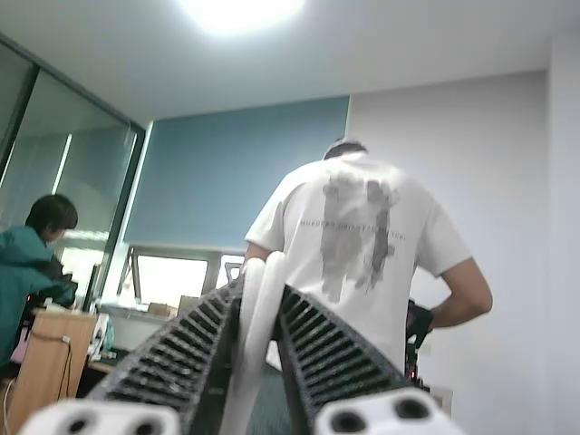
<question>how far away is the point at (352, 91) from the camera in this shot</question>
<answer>2.55 m</answer>
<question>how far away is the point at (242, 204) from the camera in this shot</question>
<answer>2.68 m</answer>
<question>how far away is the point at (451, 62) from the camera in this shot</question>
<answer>2.15 m</answer>
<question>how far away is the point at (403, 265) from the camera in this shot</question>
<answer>0.82 m</answer>
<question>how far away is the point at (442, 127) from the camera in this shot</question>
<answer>2.18 m</answer>
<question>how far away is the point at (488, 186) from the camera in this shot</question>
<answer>1.96 m</answer>
